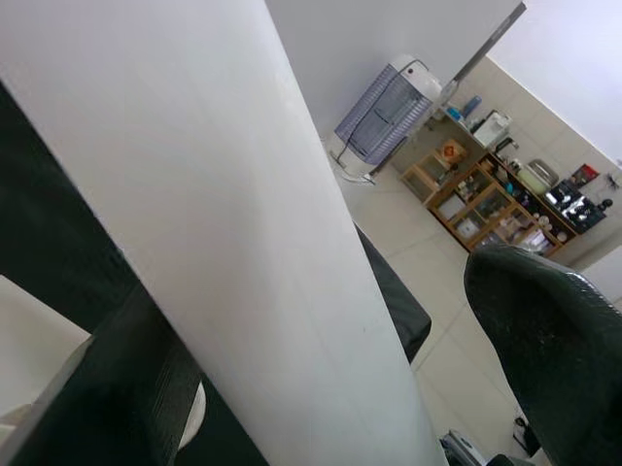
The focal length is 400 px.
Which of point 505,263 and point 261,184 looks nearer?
point 261,184

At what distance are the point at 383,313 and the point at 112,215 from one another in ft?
0.17

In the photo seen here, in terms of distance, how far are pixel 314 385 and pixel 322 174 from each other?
3.5cm

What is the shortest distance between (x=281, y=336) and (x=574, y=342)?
0.158ft

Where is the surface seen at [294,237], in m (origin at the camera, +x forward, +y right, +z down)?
(0.061, -0.003, 0.001)

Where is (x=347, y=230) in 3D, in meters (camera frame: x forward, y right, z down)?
(0.069, 0.006, 0.000)

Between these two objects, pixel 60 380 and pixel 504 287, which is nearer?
pixel 60 380

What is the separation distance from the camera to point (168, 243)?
5.6 cm

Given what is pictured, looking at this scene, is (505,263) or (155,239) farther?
(505,263)

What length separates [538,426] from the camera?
7.3cm

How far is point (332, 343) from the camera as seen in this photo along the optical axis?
0.07 metres

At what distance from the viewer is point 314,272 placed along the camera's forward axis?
63 millimetres

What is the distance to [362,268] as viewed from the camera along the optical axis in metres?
0.07

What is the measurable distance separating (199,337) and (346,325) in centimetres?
2.4

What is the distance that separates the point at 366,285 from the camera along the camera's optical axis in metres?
0.07

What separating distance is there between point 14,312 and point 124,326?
0.688ft

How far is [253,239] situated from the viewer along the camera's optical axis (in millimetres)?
58

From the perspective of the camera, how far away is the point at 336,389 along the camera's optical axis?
6.8 cm

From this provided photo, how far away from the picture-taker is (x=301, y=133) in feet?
0.21

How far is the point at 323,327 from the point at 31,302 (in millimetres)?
231

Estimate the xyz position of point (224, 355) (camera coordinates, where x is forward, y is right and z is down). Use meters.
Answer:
(0.061, -0.014, 0.019)
